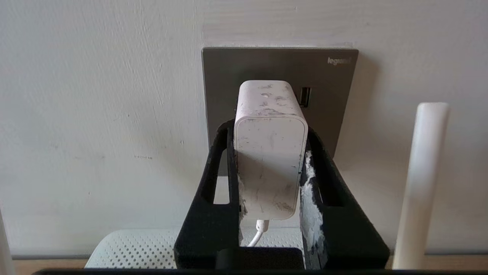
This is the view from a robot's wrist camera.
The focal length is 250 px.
What is the true length of the white adapter near (x=270, y=152), not its size in pixels? Reply in plain English.
Answer: I make the white adapter near (x=270, y=152) about 2.5 inches.
Given the white adapter near (x=270, y=152) and the dark grey wall socket near (x=280, y=68), return the one closer to the camera. Reply in plain English.
Answer: the white adapter
0.5 inches wide hole, the white adapter near (x=270, y=152) pass or not
Write 1 for yes and 0 for no.
Answer: 0
Find the real distance, not the image one, between the dark grey wall socket near (x=280, y=68) and the white adapter near (x=270, y=152). Reply in plain English.
Answer: Just about 2.4 inches.
